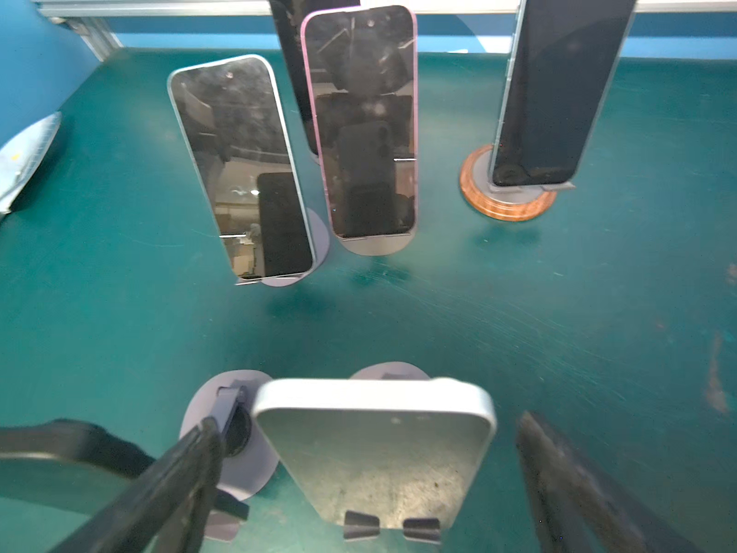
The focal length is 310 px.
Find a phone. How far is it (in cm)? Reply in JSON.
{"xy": [568, 33], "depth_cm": 20.3}
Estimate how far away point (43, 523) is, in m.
0.222
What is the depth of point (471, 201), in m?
0.309
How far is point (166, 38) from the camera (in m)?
0.525
